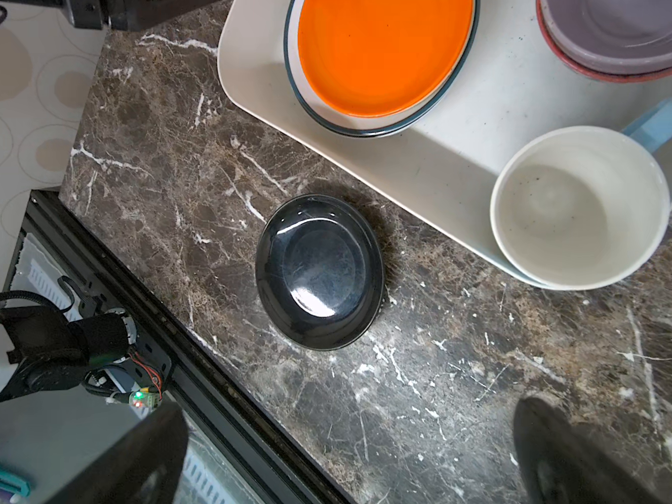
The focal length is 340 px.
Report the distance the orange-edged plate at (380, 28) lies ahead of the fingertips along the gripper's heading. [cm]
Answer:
28.0 cm.
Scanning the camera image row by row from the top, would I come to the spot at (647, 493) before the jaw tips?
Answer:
No.
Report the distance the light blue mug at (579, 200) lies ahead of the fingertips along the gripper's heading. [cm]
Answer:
17.9 cm.
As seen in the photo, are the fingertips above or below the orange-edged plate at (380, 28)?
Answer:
Below.
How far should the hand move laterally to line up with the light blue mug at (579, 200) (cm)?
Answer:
17.9 cm right.
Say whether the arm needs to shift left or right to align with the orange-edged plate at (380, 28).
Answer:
Right.
